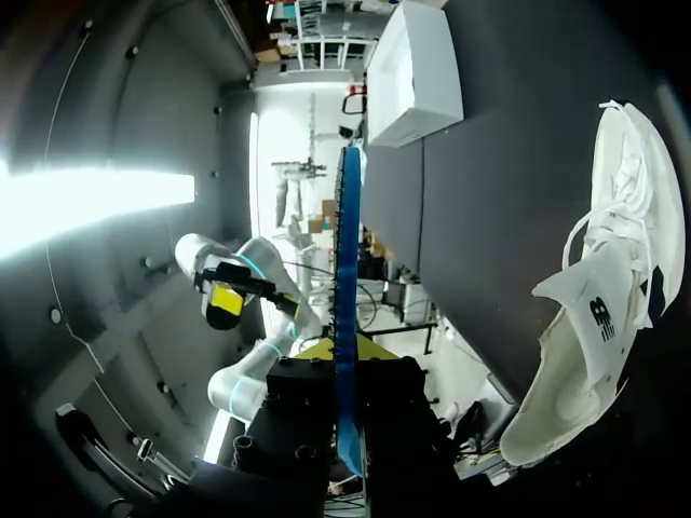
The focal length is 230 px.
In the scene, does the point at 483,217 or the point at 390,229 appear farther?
the point at 390,229

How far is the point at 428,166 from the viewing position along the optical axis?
492 millimetres

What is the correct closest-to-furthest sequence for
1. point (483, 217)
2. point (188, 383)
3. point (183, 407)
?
point (483, 217) < point (183, 407) < point (188, 383)

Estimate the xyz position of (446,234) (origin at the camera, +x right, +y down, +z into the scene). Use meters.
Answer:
(0.204, -0.041, 0.439)

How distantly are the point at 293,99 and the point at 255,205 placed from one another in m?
2.49

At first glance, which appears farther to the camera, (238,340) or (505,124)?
(238,340)

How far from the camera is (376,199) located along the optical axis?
1.03m

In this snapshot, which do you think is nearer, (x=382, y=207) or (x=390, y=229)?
(x=390, y=229)

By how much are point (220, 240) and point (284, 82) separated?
3.69 meters

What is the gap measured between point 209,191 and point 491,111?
4679 mm

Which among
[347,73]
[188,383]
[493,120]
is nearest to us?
[493,120]

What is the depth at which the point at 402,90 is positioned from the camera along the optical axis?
0.34 metres

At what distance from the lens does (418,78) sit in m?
0.29

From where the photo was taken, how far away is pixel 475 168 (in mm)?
315

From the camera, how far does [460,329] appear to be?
38.1 centimetres

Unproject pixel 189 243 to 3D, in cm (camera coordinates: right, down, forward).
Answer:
(-33.5, -2.4, 40.2)

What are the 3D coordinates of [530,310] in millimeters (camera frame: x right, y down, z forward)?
(229, 70, 211)

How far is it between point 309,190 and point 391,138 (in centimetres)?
405.4

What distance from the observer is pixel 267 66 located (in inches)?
140.08

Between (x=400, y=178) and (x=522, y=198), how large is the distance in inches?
19.80

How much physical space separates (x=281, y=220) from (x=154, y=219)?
221.0cm

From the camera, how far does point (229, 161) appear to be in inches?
160.84

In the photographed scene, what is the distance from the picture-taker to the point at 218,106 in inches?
136.80
